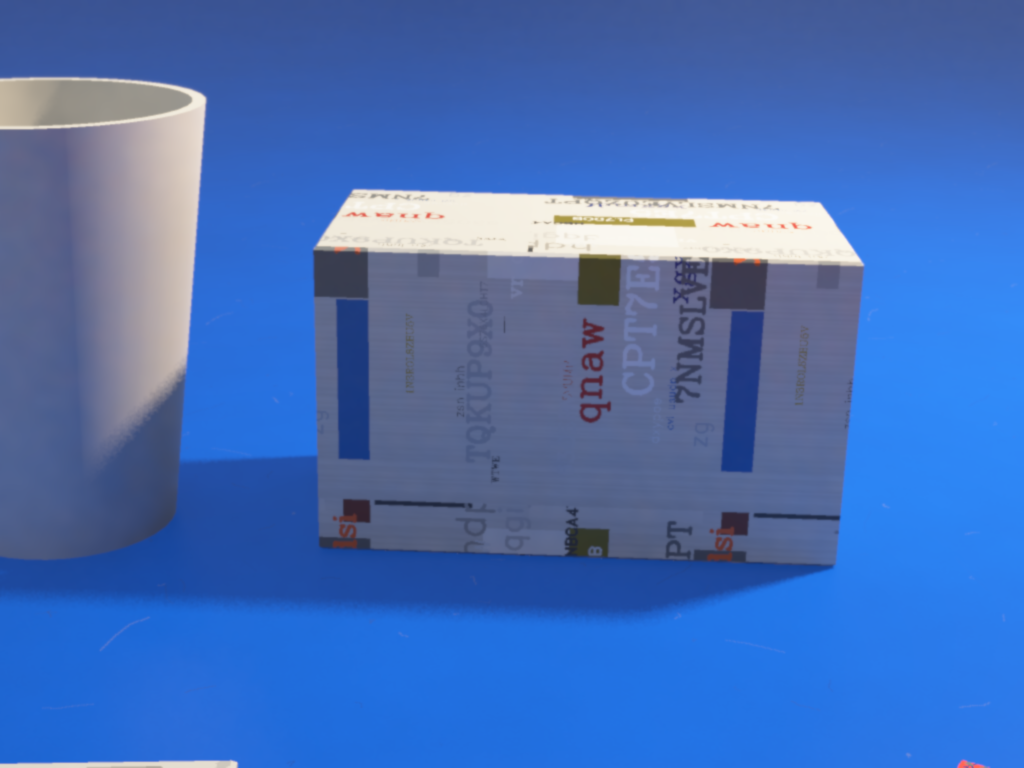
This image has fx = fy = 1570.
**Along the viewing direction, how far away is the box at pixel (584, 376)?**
36.9 centimetres.

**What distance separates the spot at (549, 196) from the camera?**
42.0 centimetres.

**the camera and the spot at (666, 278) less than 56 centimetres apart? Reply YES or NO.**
YES.

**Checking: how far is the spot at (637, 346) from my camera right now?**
36.6 centimetres.

